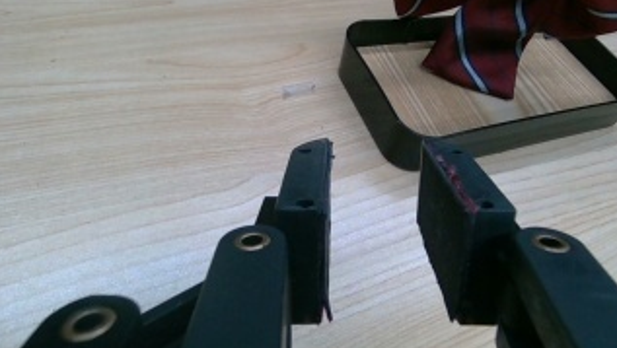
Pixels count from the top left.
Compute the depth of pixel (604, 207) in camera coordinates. 24.1 centimetres
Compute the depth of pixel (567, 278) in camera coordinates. 5.9 centimetres
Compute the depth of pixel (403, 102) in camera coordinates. 25.1 centimetres
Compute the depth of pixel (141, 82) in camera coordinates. 23.9 centimetres
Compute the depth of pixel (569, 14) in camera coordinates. 23.6 centimetres
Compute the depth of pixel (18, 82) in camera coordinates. 22.6 centimetres
